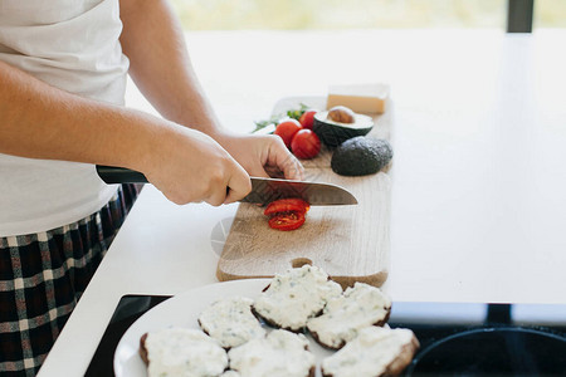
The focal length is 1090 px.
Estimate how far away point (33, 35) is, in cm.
126.2
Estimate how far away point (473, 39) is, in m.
2.045
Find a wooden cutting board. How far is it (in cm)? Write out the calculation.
Location: (322, 228)
Edge pixels: (219, 278), (390, 185)
Span in the image = √((390 − 219)² + (278 − 185)²) = 195 px
Real span ≈ 22.6 cm
Depth = focal length × real span / span in the image = 1090 × 22.6 / 195 = 126.3 cm
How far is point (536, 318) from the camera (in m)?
1.108
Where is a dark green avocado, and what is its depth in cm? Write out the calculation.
Location: (340, 128)
Edge pixels: (312, 130), (372, 126)
Span in the image = √((372 − 312)² + (130 − 126)²) = 60 px
Real span ≈ 8.5 cm
Depth = focal length × real span / span in the image = 1090 × 8.5 / 60 = 154.4 cm
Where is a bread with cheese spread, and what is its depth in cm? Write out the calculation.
Location: (296, 297)
Edge pixels: (258, 316), (332, 280)
Span in the image = √((332 − 258)² + (316 − 280)²) = 82 px
Real span ≈ 8.2 cm
Depth = focal length × real span / span in the image = 1090 × 8.2 / 82 = 109.0 cm
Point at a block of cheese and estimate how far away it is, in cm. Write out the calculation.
Location: (359, 97)
Edge pixels: (328, 97), (386, 98)
Span in the image = √((386 − 328)² + (98 − 97)²) = 58 px
Real span ≈ 8.7 cm
Depth = focal length × real span / span in the image = 1090 × 8.7 / 58 = 163.5 cm
